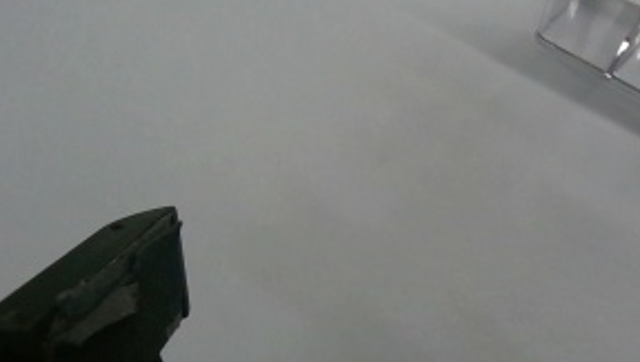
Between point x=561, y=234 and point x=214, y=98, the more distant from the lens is point x=214, y=98.
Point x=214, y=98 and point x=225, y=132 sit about 22 mm from each other.
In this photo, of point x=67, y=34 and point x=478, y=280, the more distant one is point x=67, y=34.
